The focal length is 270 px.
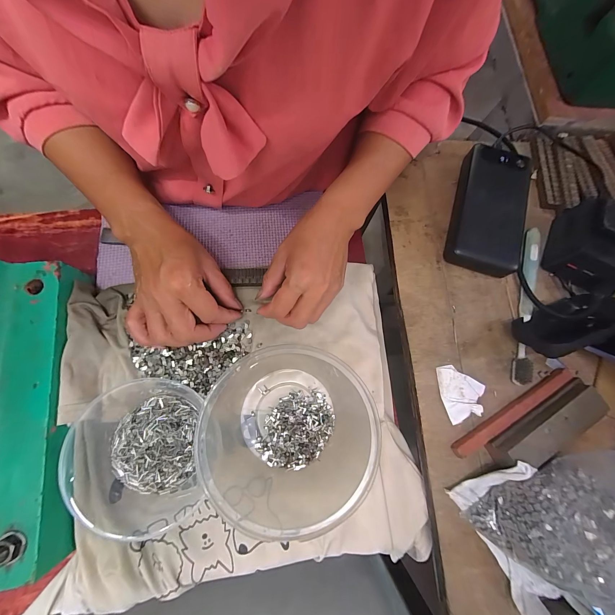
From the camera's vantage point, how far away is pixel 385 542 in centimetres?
26.5

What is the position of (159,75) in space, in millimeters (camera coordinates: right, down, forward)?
(-88, -137, 161)

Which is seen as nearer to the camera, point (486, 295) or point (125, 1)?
point (125, 1)

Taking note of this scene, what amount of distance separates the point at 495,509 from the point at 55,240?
0.528 meters

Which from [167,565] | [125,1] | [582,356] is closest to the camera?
[125,1]

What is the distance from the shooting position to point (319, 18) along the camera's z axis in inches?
5.96

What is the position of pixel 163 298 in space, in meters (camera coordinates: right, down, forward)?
(-0.126, -0.008, 0.239)

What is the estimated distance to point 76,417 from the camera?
0.236 metres

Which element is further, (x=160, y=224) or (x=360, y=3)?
(x=160, y=224)

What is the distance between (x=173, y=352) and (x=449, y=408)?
28.3 cm

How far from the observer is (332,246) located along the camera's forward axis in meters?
0.258

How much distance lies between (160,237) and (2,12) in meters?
0.157

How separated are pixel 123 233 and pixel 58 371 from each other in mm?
135

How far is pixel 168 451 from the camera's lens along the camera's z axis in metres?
0.259

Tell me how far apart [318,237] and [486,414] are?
0.237 metres

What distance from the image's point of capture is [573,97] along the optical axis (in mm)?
423

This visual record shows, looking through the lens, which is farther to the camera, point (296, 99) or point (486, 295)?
point (486, 295)

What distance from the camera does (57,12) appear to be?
134mm

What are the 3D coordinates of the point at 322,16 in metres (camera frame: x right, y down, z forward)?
(0.009, -0.162, 0.151)

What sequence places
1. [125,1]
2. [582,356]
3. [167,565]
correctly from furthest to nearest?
[582,356], [167,565], [125,1]

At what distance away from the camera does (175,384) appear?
0.904ft

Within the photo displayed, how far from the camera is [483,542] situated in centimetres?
24.1

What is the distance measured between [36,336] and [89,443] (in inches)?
4.26
